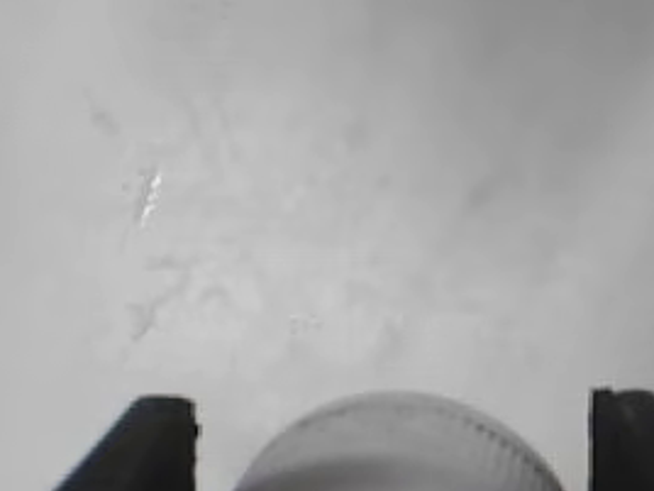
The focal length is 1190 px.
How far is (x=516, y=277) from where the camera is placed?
7.61 inches

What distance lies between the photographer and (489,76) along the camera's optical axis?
0.185 metres

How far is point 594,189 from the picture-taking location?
187mm

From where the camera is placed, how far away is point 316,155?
0.633 ft

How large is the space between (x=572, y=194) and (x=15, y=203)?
0.303 feet

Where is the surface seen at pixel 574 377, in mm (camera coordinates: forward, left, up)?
(197, -41, -22)

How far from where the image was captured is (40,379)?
0.701ft

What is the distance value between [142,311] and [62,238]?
18 mm

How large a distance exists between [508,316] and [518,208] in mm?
18

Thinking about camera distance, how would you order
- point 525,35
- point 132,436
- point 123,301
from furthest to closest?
point 123,301 → point 525,35 → point 132,436

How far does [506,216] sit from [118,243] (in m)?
0.065

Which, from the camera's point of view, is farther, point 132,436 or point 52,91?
point 52,91

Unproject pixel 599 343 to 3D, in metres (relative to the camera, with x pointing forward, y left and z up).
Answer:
(0.194, -0.045, -0.016)

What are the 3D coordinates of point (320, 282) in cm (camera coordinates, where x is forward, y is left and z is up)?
(19.9, 0.1, -0.6)

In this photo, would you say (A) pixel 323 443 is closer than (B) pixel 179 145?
Yes

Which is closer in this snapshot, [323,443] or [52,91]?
[323,443]

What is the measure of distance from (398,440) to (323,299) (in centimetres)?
9.3

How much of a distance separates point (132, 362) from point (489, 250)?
2.55 inches

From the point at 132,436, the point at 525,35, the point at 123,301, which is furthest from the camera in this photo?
the point at 123,301

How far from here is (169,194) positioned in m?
0.199

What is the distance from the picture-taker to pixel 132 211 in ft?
0.660

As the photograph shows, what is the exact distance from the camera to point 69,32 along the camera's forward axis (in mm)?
194

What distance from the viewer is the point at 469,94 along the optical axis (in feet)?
0.610
